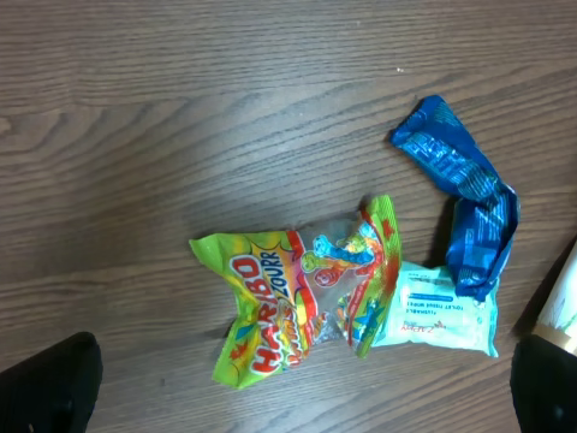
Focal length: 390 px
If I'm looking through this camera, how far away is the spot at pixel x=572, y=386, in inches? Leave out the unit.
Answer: 2.6
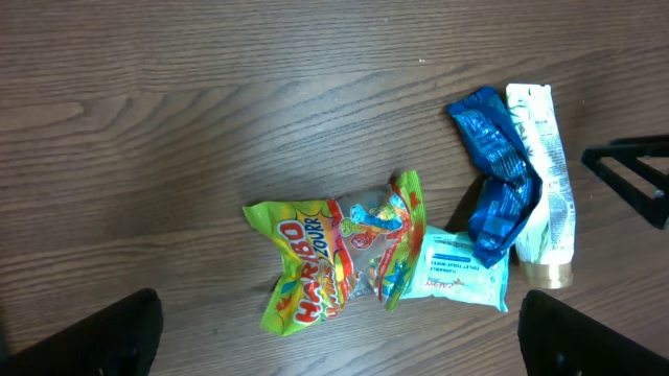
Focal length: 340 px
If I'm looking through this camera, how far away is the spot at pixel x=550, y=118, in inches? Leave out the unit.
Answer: 13.5
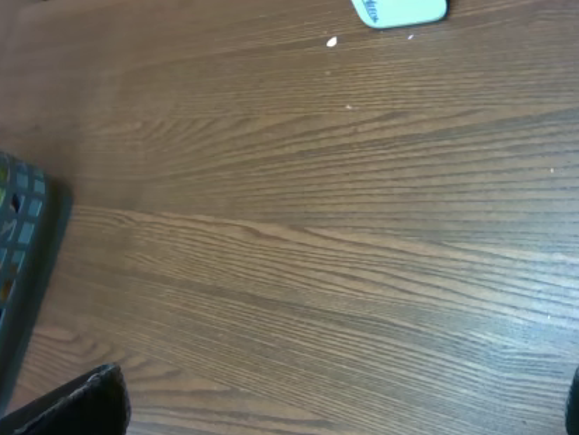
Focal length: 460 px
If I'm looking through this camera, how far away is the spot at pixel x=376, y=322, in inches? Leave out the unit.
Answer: 15.0
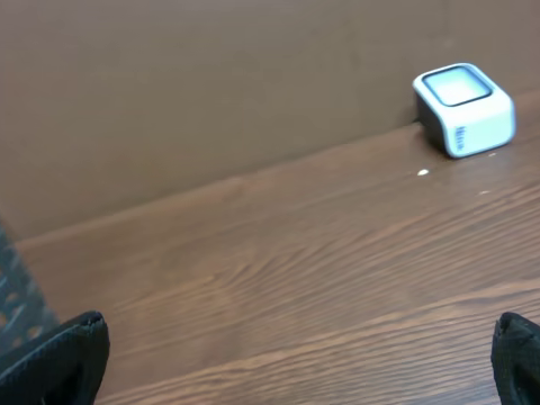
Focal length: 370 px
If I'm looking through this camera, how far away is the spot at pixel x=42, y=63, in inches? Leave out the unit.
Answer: 22.3
